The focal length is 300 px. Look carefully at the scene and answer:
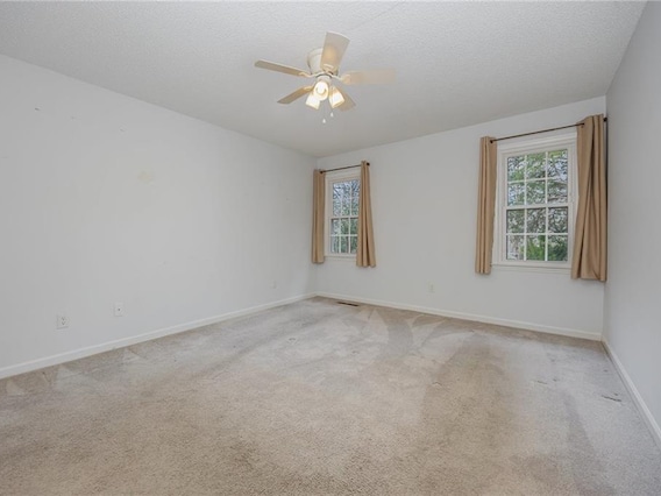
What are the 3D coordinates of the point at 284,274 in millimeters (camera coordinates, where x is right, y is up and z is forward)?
(-769, -430, 4937)

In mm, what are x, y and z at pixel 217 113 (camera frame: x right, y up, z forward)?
(-1327, 1559, 3458)

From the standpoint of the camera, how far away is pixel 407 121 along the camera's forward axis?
3.83m

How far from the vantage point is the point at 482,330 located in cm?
364

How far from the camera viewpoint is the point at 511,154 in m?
3.84

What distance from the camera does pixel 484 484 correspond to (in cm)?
136

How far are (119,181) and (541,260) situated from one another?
15.3 ft

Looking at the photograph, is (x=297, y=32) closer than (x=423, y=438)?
No

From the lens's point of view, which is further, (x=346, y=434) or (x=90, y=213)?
(x=90, y=213)

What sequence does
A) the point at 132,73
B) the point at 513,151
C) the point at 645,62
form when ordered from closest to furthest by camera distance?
the point at 645,62 → the point at 132,73 → the point at 513,151

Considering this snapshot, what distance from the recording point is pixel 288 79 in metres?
2.72

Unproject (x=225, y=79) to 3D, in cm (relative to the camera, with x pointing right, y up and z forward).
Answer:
(-97, 154, 273)

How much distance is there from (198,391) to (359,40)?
9.07 feet

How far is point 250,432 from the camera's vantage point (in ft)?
5.45

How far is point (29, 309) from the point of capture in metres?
2.35

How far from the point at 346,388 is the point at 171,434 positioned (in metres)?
1.14

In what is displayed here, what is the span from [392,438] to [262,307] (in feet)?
10.3

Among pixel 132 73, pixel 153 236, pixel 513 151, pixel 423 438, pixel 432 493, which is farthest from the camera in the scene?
pixel 513 151

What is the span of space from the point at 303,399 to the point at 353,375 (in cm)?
52

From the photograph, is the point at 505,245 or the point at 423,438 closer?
the point at 423,438

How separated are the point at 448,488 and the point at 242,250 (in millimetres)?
3516

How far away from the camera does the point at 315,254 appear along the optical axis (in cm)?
540

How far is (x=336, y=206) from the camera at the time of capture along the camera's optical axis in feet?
17.9
